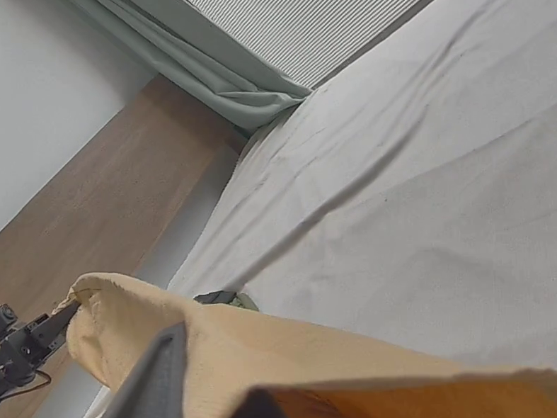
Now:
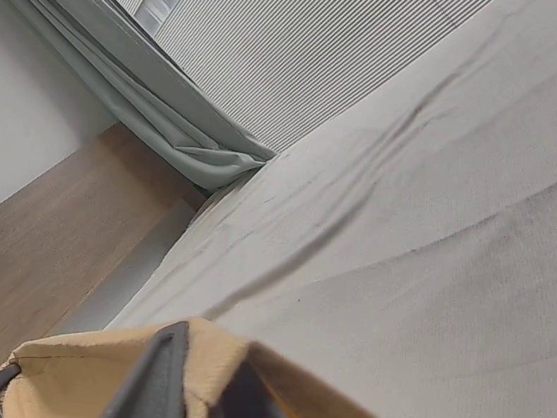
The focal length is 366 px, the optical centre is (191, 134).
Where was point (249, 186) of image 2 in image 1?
[292, 122]
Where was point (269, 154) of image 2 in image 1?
[304, 91]
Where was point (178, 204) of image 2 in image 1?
[222, 147]
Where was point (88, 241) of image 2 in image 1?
[150, 189]
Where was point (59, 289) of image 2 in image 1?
[132, 236]
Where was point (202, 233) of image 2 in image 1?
[256, 168]
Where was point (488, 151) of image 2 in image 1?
[518, 75]
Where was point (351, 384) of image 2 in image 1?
[450, 244]
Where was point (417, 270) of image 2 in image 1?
[479, 164]
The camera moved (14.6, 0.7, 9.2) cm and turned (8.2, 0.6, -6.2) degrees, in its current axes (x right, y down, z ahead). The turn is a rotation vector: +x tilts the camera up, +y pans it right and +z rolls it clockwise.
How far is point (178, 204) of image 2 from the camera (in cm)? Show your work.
Same point in image 1: (222, 147)
Lens distortion: small
Corrected for the turn = (222, 147) rotated by (-8.2, -0.6, 6.2) degrees = (214, 203)
Parallax in x = 214 - 178 = 36 px
Pixels from centre = 214 - 191 = 23 px
Depth = (focal length × move right - pixels from centre × move ahead) / parallax = (366 × 14.6 - 23 × 9.2) / 36 = (5343.6 - 211.6) / 36 = 5132 / 36 = 142.6 cm
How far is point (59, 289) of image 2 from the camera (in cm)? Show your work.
Same point in image 1: (132, 236)
Lens distortion: too large to triangulate
Depth ≈ 99.7 cm
